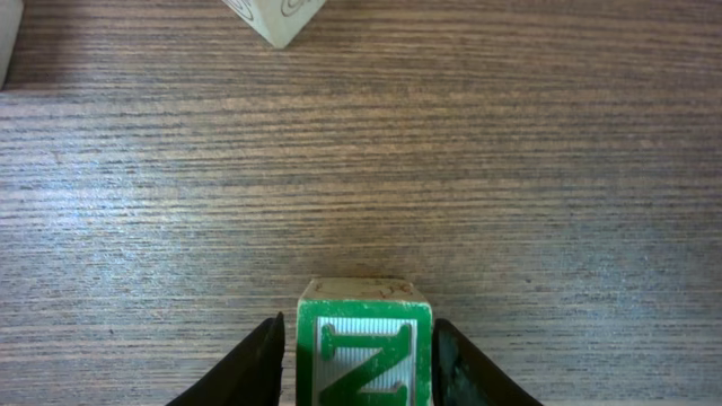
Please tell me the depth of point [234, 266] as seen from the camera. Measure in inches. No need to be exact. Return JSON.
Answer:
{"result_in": 4}
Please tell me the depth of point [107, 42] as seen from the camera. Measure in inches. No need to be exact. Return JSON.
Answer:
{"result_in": 4}
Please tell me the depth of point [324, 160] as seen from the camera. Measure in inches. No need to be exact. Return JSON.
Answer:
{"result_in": 4}
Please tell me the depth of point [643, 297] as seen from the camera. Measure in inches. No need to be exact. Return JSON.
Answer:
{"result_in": 4}
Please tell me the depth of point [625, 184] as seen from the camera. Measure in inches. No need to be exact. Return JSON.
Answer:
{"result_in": 4}
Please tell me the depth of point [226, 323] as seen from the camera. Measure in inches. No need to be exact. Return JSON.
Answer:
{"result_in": 4}
